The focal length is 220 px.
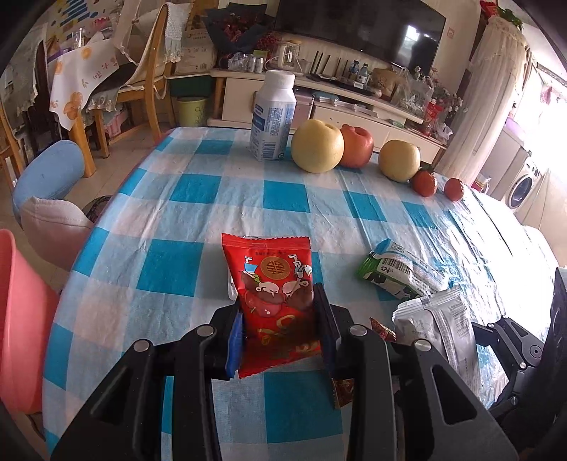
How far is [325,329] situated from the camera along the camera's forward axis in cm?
8.3

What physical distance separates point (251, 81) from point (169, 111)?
0.647 meters

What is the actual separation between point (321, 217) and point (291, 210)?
3.7cm

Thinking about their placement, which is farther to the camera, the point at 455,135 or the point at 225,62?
the point at 455,135

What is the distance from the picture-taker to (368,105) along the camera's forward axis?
47.57 inches

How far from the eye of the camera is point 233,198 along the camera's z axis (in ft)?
0.812

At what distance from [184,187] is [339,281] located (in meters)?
0.209

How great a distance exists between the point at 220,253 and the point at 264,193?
101 mm

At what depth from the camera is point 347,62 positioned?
116.0 cm

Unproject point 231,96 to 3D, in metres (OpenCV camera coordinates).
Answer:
(-0.316, -0.816, 1.079)

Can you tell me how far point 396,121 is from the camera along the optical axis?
4.101 feet

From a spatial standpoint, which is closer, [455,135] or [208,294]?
[208,294]

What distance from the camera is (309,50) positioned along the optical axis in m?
1.085

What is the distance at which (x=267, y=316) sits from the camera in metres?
0.099

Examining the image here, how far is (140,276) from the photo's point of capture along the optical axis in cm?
16.0

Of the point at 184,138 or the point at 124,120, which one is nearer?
the point at 184,138

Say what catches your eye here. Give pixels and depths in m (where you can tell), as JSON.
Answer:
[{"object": "blue chair", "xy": [50, 174]}, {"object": "checked tablecloth", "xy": [170, 266], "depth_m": 0.173}, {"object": "pink bin", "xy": [21, 319]}, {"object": "red snack packet", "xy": [269, 273], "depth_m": 0.111}, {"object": "red apple", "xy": [356, 147], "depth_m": 0.312}, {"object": "white bottle", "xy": [273, 117], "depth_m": 0.261}]

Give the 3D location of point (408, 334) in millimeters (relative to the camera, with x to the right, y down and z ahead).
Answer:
(86, 70, 124)
